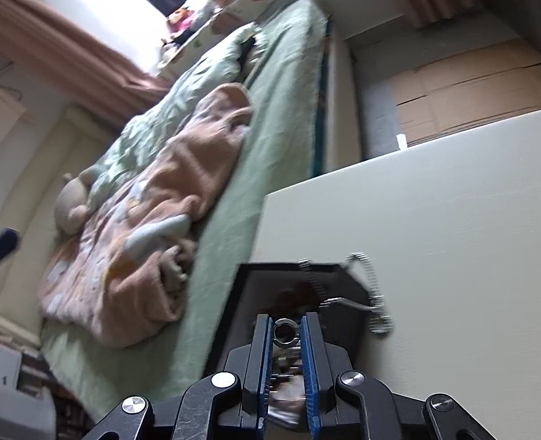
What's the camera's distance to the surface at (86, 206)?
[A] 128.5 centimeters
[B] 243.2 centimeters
A
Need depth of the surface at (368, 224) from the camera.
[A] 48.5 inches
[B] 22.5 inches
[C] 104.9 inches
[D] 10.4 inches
D
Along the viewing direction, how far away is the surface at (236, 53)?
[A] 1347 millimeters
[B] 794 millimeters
B
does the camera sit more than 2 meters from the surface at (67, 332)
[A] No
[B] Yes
A
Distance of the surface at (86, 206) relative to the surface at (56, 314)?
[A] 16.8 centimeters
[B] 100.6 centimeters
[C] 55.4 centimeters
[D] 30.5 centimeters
C
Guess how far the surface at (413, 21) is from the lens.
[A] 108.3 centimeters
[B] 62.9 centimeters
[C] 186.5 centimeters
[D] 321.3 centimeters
A
